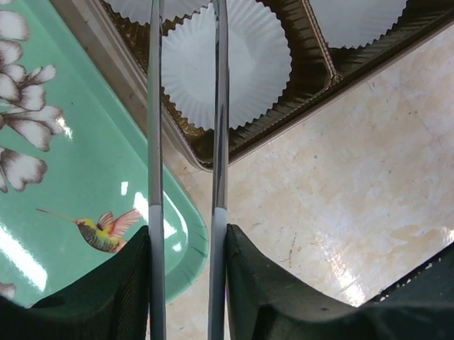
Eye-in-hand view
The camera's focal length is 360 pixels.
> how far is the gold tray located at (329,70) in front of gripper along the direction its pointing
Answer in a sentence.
The gold tray located at (329,70) lies ahead of the gripper tips, along the gripper axis, by 4.1 inches.
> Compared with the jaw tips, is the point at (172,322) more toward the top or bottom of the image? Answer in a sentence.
The point at (172,322) is nearer the bottom of the image than the jaw tips.
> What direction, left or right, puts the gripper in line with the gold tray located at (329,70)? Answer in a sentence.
With respect to the fingers, the gold tray located at (329,70) is located on the right.
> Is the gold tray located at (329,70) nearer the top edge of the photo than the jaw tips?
Yes.
